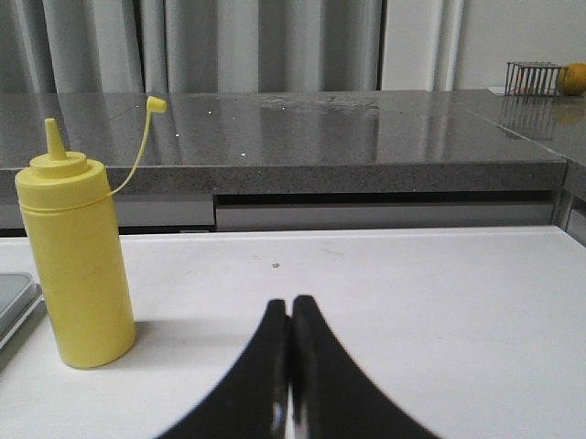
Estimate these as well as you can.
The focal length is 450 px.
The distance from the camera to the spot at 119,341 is 389 millimeters.
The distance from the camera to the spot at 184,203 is 605 millimeters.
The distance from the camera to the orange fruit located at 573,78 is 1007 millimeters.
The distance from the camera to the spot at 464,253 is 549 millimeters.
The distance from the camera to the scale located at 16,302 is 405 millimeters.
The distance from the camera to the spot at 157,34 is 1089 millimeters.
